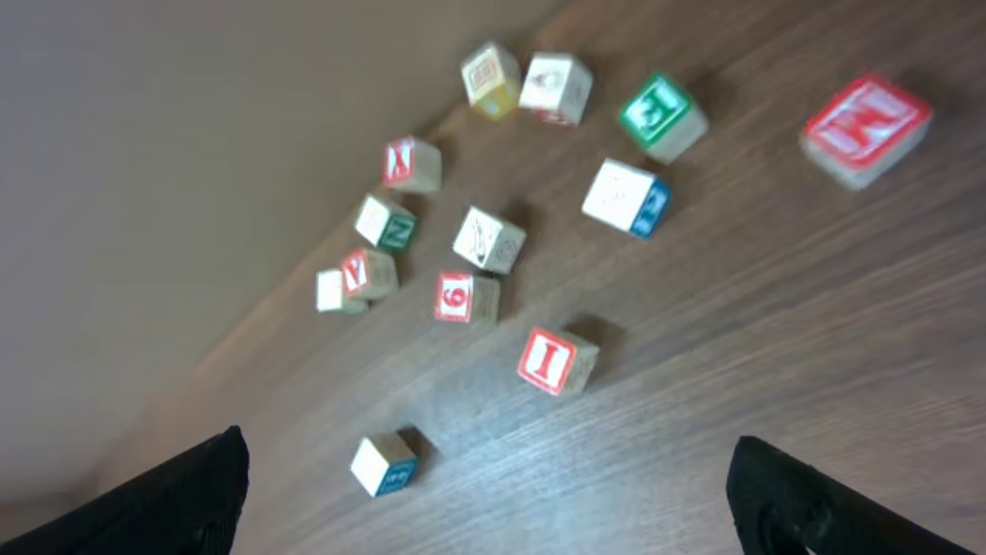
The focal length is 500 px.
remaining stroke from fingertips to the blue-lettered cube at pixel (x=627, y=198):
18.8 centimetres
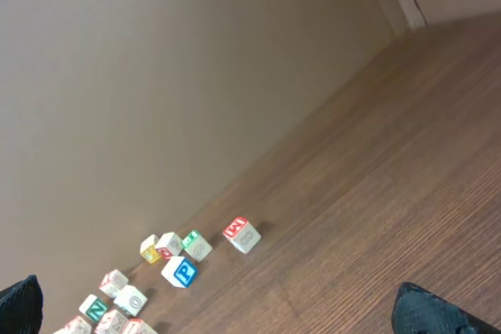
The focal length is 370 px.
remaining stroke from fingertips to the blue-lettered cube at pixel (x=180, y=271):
31.4 centimetres
